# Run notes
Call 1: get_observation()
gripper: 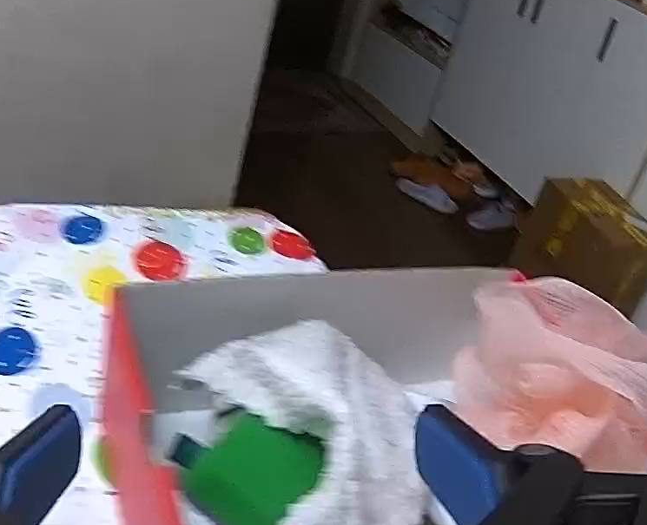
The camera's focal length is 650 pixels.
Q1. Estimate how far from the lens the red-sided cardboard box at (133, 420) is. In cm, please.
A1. about 27.5cm

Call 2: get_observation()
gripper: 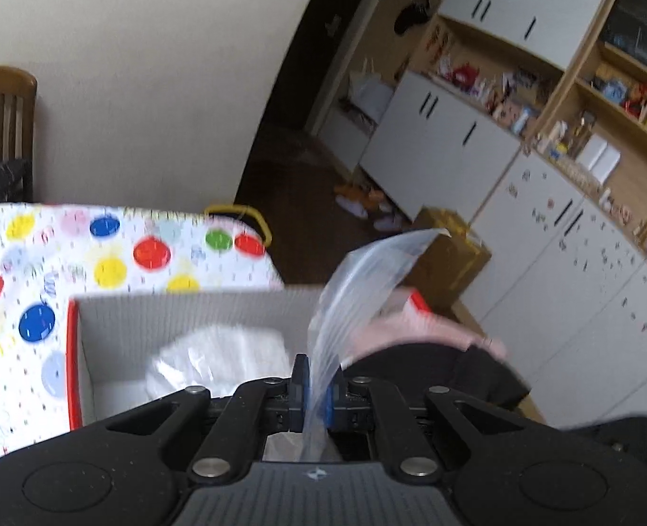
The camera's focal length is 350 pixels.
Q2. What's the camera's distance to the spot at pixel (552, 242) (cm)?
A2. about 139.6cm

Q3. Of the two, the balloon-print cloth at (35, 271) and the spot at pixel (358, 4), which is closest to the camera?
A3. the balloon-print cloth at (35, 271)

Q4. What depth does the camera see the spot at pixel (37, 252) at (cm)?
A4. about 28.6cm

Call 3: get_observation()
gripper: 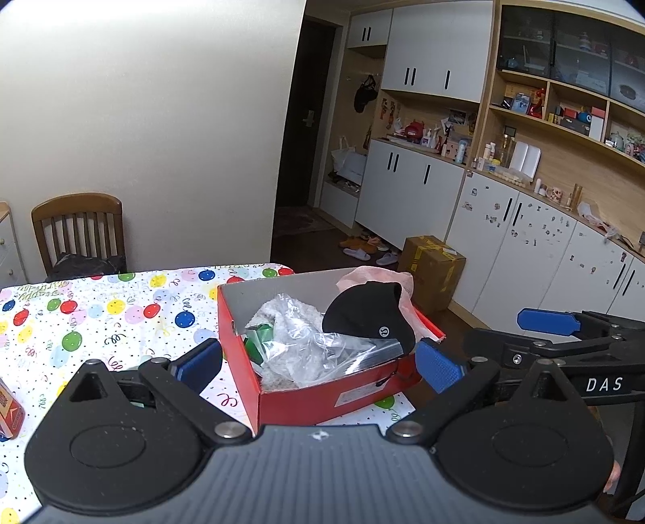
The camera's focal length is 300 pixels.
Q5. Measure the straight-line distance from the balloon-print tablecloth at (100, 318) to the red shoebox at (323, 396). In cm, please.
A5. about 42.8cm

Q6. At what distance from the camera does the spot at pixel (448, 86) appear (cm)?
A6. about 168.1cm

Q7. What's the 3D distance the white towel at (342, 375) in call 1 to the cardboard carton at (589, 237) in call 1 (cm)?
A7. about 152.9cm

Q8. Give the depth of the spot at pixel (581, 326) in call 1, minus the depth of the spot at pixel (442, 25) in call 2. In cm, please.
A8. -153.5cm

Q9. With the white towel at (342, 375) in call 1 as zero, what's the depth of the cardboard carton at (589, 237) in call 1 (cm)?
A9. about 134.3cm

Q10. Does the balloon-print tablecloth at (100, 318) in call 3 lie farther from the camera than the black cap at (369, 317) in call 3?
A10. yes

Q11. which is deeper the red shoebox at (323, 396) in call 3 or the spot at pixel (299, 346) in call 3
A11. the spot at pixel (299, 346) in call 3

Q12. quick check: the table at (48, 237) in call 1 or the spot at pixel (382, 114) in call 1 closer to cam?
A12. the table at (48, 237) in call 1

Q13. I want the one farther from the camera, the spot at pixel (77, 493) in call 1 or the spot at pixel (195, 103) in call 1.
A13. the spot at pixel (195, 103) in call 1

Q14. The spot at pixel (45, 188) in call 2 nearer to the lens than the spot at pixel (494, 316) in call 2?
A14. yes

